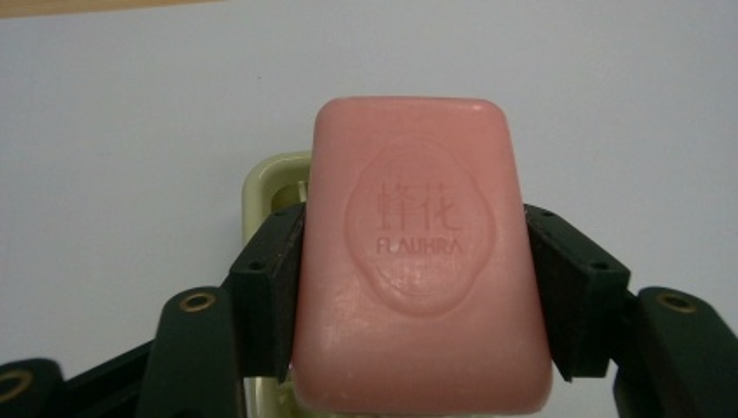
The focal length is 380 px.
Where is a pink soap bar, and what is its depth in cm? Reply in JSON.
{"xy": [422, 333], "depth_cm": 6.7}
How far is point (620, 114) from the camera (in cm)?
24.3
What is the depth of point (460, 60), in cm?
26.0
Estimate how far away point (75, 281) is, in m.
0.167
